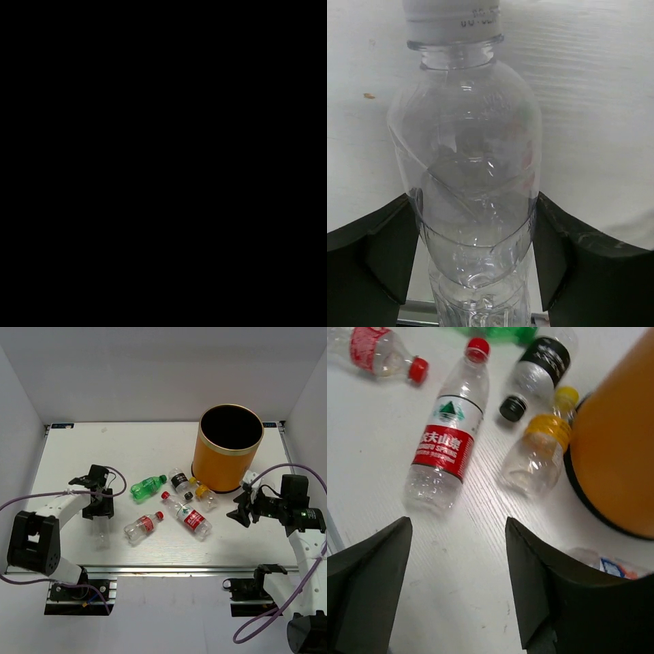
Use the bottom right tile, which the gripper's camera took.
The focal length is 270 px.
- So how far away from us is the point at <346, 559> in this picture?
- 8.3 cm from the camera.
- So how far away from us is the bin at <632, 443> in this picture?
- 24.3 cm from the camera.
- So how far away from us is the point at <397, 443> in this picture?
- 34.8 cm from the camera.
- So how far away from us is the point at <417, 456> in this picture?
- 29.4 cm from the camera.
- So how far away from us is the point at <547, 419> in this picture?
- 32.1 cm from the camera.
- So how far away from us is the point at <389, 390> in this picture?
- 36.4 cm from the camera.
